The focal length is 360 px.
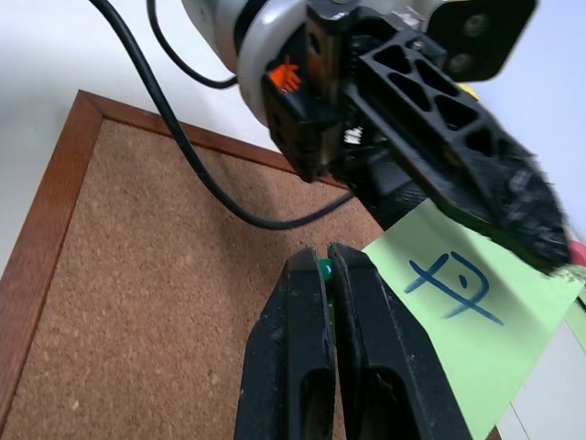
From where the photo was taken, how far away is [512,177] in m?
0.084

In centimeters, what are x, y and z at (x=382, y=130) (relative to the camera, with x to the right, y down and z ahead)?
(2.5, -2.5, 9.8)

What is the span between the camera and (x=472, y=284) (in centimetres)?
11.7

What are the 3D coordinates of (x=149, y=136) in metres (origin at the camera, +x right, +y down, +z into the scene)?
(-0.088, -0.054, 0.228)

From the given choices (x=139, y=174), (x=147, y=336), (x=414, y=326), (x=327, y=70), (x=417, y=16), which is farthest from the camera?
(x=139, y=174)

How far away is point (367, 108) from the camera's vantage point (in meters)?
0.102

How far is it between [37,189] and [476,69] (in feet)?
0.691

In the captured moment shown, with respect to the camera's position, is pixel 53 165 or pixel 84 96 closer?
pixel 53 165

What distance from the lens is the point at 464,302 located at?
114 millimetres

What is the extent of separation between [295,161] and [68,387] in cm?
12.2

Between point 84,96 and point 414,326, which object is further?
point 84,96

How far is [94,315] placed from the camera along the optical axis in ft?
0.510

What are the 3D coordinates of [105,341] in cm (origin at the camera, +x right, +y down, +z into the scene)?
(-7.8, 5.1, 15.2)

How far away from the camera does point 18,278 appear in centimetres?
14.8

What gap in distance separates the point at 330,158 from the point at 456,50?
0.061 meters

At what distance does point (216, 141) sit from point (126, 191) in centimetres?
8.3

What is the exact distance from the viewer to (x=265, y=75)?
11.9 cm

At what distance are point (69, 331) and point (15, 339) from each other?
1.8 cm

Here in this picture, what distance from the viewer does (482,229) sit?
91 millimetres

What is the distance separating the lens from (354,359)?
0.206ft

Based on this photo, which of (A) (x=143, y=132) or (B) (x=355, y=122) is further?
(A) (x=143, y=132)

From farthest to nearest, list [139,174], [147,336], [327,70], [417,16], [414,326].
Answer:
[139,174], [147,336], [417,16], [327,70], [414,326]

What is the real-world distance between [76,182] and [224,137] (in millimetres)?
112
